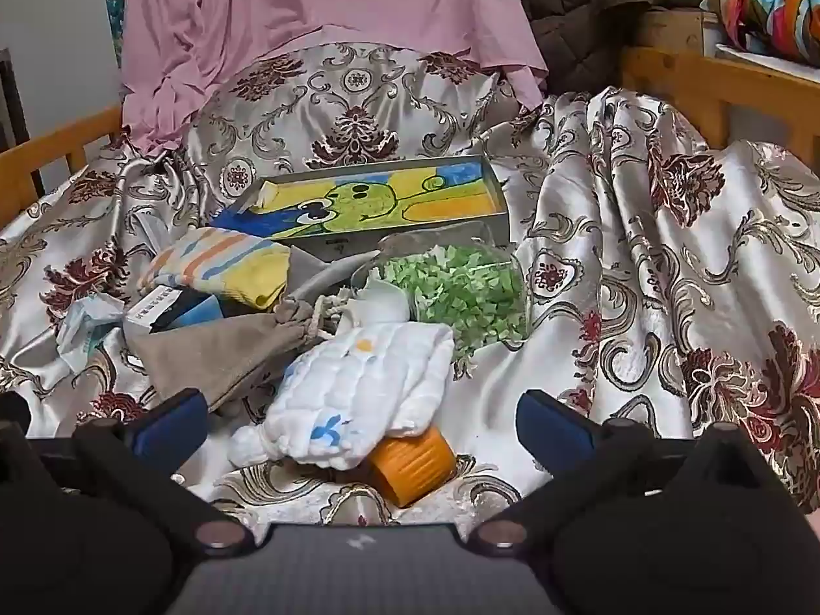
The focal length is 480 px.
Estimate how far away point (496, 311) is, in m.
0.355
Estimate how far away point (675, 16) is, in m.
0.572
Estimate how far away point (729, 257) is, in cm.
30.2
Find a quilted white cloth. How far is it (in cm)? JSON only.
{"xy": [376, 381], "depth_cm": 26.5}
